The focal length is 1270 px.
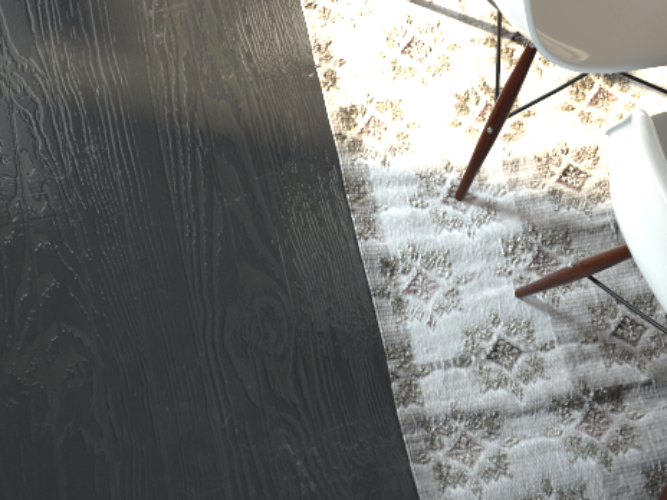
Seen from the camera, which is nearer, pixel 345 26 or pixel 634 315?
pixel 634 315

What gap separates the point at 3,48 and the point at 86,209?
0.33 m

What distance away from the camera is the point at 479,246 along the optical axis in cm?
202

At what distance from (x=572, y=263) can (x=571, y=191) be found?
0.85 ft

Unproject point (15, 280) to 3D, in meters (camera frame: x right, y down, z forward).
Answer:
(-0.49, 0.05, 1.96)

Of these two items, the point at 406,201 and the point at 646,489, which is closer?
the point at 646,489

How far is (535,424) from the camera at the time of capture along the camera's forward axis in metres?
1.92

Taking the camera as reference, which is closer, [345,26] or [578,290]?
[578,290]

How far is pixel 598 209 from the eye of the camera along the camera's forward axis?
6.75ft

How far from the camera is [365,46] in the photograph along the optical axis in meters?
2.15

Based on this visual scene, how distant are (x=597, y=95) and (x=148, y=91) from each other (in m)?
0.75

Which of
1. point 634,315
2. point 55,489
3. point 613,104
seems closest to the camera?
point 55,489

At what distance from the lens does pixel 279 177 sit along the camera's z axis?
6.74 feet

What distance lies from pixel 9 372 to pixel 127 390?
0.58ft

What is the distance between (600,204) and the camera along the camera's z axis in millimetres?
2061

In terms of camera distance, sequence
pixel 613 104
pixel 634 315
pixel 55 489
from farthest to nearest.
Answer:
pixel 613 104
pixel 634 315
pixel 55 489

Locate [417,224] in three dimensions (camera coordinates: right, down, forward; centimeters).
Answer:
(13, -4, 203)

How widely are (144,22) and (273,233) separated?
1.46 feet

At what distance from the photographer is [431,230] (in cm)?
203

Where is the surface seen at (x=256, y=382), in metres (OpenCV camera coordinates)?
(-0.11, 0.20, 1.92)

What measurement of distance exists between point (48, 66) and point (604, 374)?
1026 mm

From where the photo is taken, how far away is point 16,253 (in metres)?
1.98

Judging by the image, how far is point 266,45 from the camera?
2.15 metres
